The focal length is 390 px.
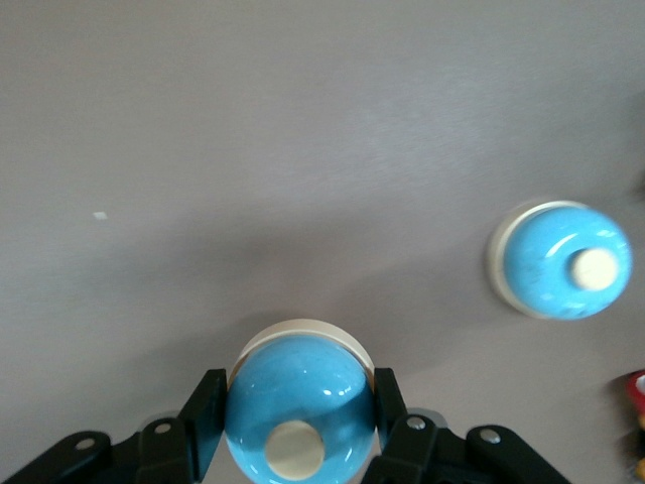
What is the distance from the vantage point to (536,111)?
20.9 centimetres

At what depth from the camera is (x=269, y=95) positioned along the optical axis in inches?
8.23

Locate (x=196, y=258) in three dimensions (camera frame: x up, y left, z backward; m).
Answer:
(-0.008, 0.072, -0.219)

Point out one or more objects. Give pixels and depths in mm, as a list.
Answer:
- bell (298, 407): 129 mm

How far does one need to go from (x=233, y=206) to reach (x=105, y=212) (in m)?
0.072

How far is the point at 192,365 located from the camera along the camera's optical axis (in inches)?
8.91

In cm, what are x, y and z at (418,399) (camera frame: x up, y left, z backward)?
(-9.2, -5.5, -22.8)

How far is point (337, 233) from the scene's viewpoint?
0.712 ft

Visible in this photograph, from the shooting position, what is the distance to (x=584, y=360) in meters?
0.225

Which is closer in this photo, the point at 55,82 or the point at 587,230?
the point at 587,230

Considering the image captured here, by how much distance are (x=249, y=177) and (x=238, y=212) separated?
0.065ft

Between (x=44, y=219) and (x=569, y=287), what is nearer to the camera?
(x=569, y=287)

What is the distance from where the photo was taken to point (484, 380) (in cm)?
22.7

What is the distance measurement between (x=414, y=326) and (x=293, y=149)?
120 millimetres

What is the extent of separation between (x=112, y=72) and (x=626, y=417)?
0.352 meters

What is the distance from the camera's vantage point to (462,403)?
0.750ft

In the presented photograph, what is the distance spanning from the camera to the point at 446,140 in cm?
21.1

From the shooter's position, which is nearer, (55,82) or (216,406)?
(216,406)
